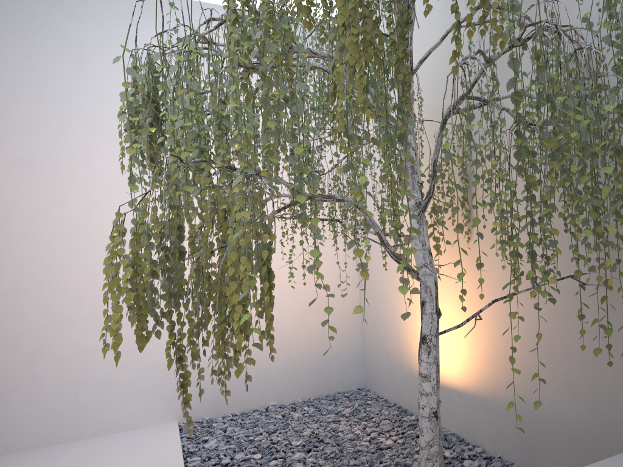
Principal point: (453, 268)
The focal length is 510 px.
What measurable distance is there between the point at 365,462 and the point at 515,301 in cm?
123

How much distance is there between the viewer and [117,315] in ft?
4.19

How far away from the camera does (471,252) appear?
2.92 metres

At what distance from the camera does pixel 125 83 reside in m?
1.29

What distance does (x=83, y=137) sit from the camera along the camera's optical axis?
3576 millimetres

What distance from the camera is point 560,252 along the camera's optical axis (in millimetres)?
1305

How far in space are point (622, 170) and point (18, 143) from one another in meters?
3.93

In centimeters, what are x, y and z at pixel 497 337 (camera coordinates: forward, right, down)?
(274, 23, 37)

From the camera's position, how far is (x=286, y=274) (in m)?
4.26

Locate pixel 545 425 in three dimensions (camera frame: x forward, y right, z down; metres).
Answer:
(2.43, 0.44, 0.75)

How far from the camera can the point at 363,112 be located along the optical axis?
1275 mm

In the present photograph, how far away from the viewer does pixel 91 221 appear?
3597 mm

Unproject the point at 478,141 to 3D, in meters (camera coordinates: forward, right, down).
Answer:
(2.79, 0.11, -0.69)

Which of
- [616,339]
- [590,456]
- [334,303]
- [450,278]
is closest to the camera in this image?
[616,339]

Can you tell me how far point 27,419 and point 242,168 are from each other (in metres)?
3.17

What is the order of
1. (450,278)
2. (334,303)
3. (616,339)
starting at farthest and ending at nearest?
(334,303), (450,278), (616,339)

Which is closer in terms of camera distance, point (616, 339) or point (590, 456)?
point (616, 339)

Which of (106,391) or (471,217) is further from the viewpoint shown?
(106,391)

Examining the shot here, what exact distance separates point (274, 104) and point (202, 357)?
7.44 feet

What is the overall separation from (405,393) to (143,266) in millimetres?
2579

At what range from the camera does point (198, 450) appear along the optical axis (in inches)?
128

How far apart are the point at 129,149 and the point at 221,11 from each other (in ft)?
11.2

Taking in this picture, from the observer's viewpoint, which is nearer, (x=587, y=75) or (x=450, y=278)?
(x=587, y=75)
